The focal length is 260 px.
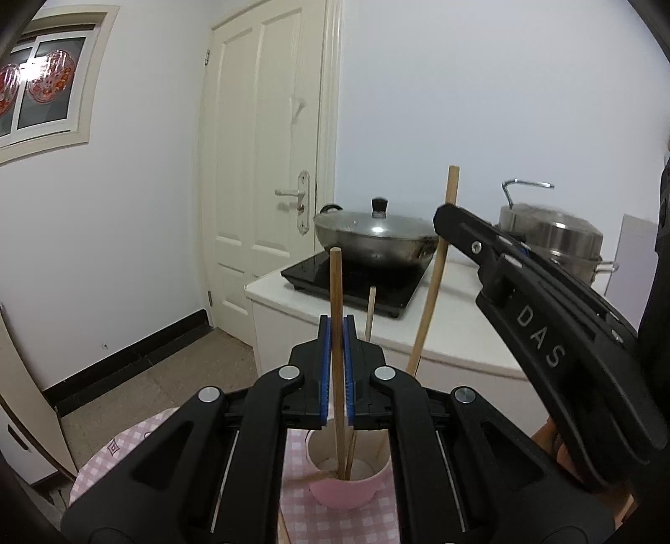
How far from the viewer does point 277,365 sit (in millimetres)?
571

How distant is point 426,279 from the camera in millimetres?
655

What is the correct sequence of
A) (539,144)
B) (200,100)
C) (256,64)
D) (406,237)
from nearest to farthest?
(406,237)
(539,144)
(256,64)
(200,100)

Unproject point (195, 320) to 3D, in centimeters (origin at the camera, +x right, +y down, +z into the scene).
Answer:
(-96.0, 42.0, 153.3)

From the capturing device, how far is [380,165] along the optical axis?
816mm

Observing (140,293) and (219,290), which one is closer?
(140,293)

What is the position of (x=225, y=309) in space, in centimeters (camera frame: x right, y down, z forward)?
(-70.1, 32.1, 148.9)

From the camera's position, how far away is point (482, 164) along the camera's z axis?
658 mm

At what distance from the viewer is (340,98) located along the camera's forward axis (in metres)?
0.81

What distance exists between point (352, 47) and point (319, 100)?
25.0 cm

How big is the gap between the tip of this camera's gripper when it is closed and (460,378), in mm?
349

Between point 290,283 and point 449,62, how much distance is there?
0.83m

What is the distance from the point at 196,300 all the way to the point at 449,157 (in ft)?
5.41

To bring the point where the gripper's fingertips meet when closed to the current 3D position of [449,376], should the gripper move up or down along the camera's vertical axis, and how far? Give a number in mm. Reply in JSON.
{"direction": "down", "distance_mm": 163}

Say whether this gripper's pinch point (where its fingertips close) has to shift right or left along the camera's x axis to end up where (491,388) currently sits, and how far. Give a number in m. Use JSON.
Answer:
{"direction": "right", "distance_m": 0.257}

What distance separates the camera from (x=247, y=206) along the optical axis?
3.811ft

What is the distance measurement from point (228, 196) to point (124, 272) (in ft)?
2.42

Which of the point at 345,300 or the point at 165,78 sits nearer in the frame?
the point at 345,300

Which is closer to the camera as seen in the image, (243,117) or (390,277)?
(390,277)

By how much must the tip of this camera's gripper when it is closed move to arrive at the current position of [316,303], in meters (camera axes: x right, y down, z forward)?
(-0.042, 0.055, 0.384)

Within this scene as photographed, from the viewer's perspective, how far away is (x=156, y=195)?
1.16 metres

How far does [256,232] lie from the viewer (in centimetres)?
117.7

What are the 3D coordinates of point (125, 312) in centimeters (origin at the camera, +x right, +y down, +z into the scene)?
(-120.4, 31.0, 108.4)

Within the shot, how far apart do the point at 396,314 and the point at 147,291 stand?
1.43m

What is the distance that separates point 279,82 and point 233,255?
89.9cm

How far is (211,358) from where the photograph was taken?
4.283ft

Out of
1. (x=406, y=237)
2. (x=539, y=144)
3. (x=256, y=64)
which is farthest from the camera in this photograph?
(x=256, y=64)
